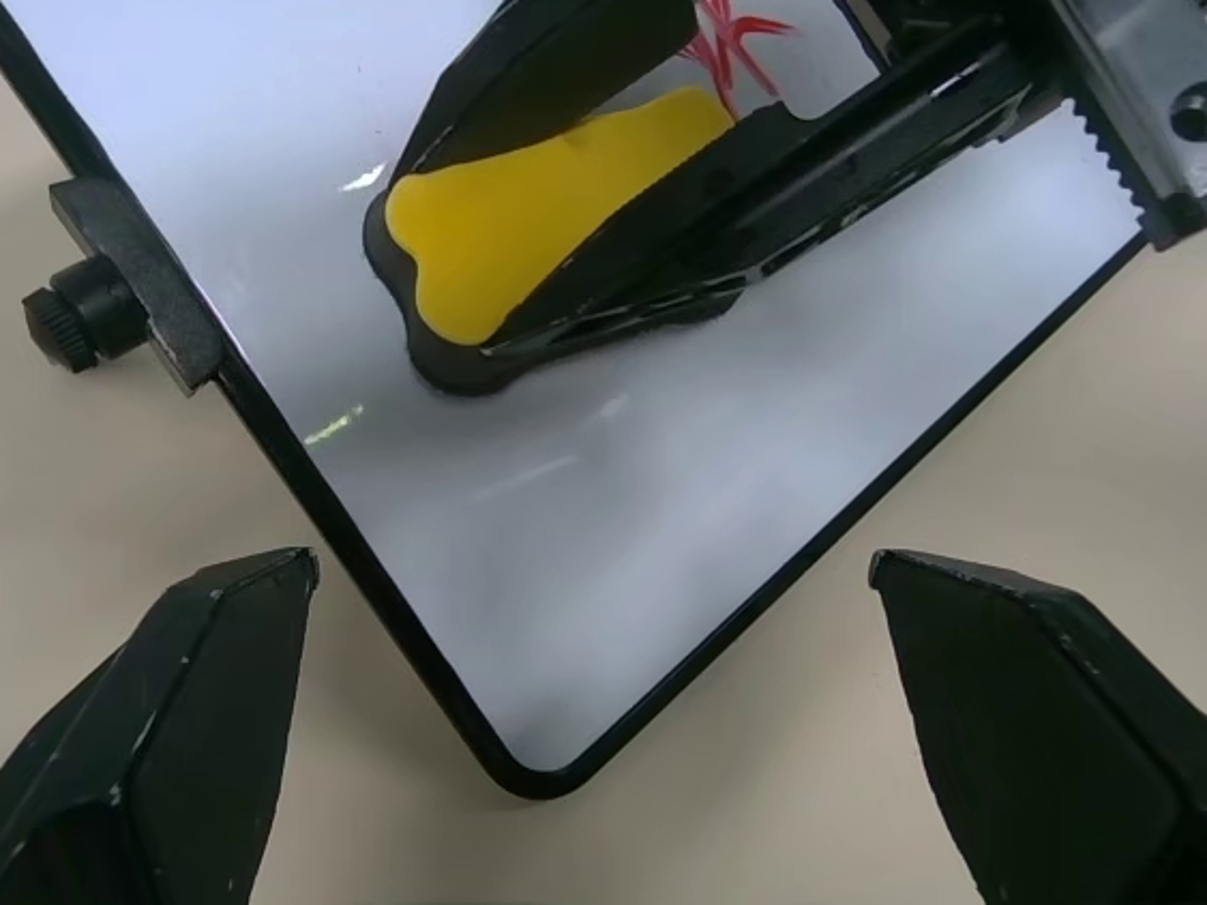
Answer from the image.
How much is the width of the small black knob at 84,318, in inches? Reply in plain English.

roughly 0.6 inches

Which of these two is further from the camera: the small red drawing, the small black knob at 84,318? Reply in plain English.

The small red drawing, by depth.

Work out how far the small black knob at 84,318 is from the yellow eraser at 489,224. Report lengths in inches. Reply in plain English.

approx 2.3 inches

